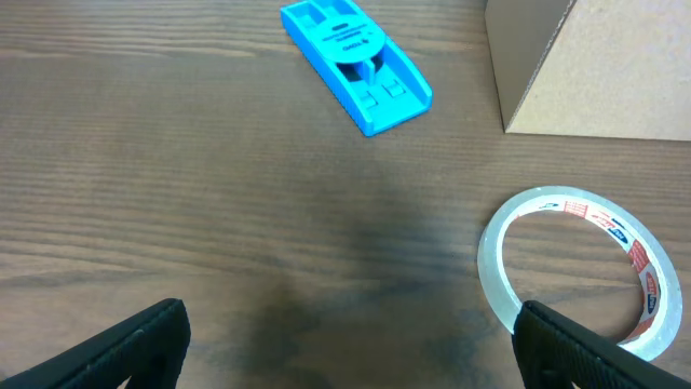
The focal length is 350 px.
[request] Tell me by how much point (35, 165) is farther from the camera than point (620, 23). Use cm.
[reply] Roughly 7.3 cm
[request] Tell me by how much point (138, 104) is farther from the camera than point (161, 273). Use cm.
[reply] Roughly 6.7 cm
[request] How far does point (202, 148) lie from the point of view of this shot? Use cm.
[reply] Roughly 23.5 cm
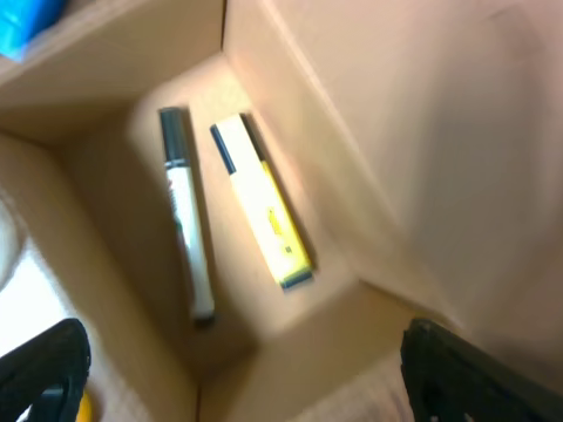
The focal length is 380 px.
[request] Tell me by how much point (156, 220) is farther from the camera than point (385, 264). Use cm.
[reply] Roughly 3.6 cm
[request] How far does point (177, 54) lie from the point of view of this shot? Use cm.
[reply] Roughly 21.1 cm
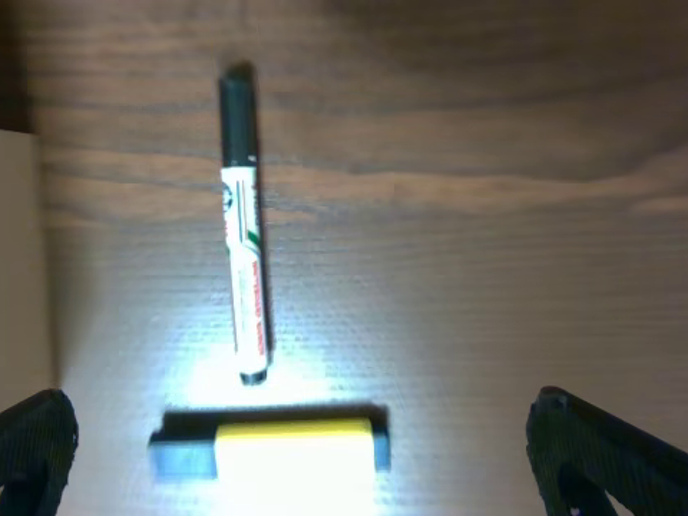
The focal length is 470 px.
[request] How far does point (235, 330) lie from the point of view of this shot? Use cm.
[reply] Roughly 21.1 cm
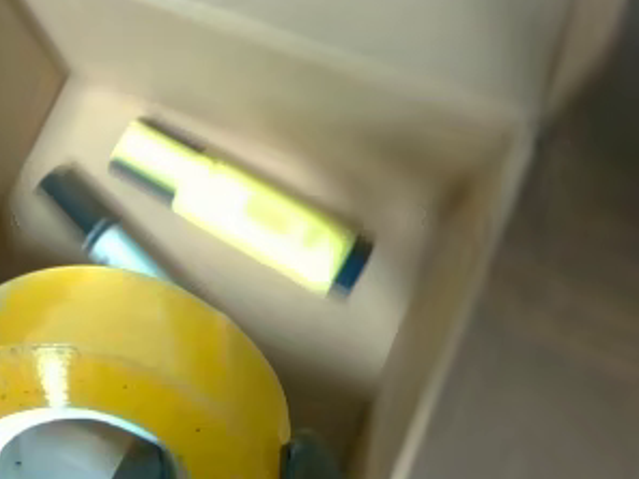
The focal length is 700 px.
[request] How far does point (614, 256) lie from the point of view of this shot? Use cm.
[reply] Roughly 30.5 cm
